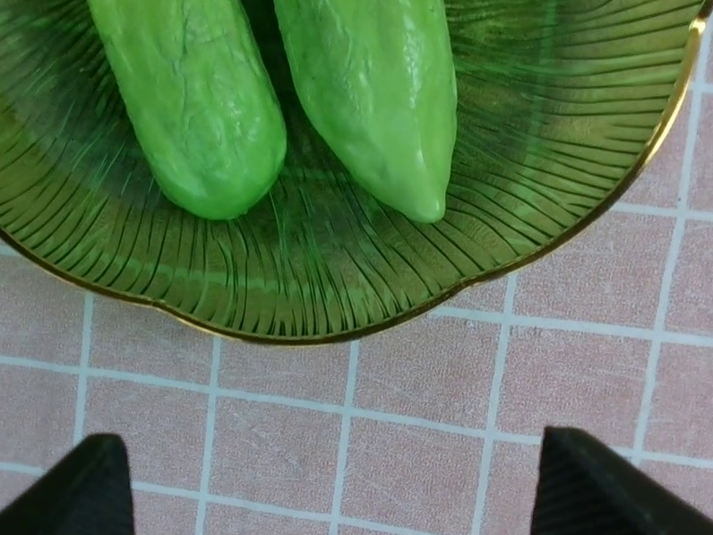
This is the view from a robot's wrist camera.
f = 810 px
From the viewpoint of this photo, the green plate seen at (71, 211) is 26.0 cm away.
From the viewpoint of this photo, the point at (669, 211) is 26.9 cm away.
From the viewpoint of this photo, the point at (425, 26) is 22.7 cm away.
From the viewpoint of this photo, the point at (697, 488) is 27.9 cm away.
From the viewpoint of this photo, the point at (577, 130) is 25.2 cm away.
From the viewpoint of this photo, the point at (136, 165) is 27.7 cm away.
As the crow flies, the green plate seen at (71, 211) to the point at (136, 165) is 3.0 cm.
The depth at the point at (101, 17) is 22.9 cm.
